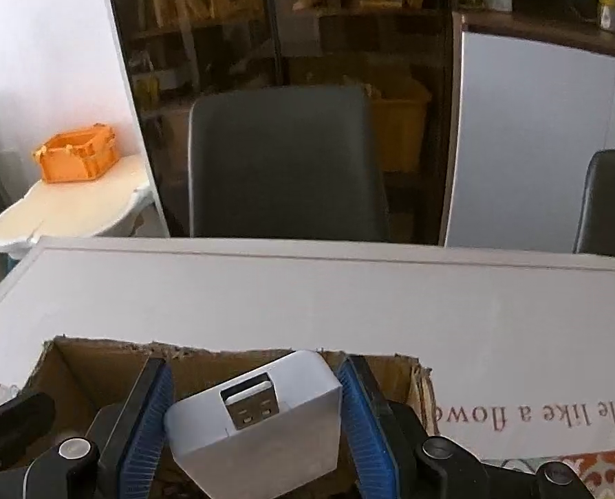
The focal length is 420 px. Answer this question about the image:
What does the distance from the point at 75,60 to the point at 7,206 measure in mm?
768

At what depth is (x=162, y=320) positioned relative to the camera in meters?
0.46

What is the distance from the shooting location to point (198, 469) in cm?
10.1

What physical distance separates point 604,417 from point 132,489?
42.6 centimetres

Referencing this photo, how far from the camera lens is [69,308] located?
483 mm

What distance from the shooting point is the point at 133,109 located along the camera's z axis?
3.459 ft

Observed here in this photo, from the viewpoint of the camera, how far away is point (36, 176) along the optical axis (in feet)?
5.37

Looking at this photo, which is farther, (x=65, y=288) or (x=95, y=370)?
(x=65, y=288)

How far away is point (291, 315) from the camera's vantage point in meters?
0.46

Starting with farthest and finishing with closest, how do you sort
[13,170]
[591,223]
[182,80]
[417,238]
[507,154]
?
[13,170] → [417,238] → [182,80] → [507,154] → [591,223]

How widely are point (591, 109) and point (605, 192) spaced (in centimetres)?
43.3

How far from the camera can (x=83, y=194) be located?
1.29m

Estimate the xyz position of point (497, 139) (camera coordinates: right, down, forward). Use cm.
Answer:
(43.1, -24.6, 86.6)

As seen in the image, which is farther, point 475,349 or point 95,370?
point 475,349

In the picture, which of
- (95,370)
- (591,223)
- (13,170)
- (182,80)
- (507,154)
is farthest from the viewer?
(13,170)

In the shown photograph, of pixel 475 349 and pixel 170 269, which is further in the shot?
pixel 170 269

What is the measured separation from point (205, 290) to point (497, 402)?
1.151 feet

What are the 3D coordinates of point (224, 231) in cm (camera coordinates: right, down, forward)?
(-17.0, -3.8, 86.3)

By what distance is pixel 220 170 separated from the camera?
83.4cm

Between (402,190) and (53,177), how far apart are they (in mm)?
1242

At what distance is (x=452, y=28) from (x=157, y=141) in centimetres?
86.2

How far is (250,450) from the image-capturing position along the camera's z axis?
105 mm

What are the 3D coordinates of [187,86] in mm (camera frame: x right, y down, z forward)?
(-320, -453, 1074)
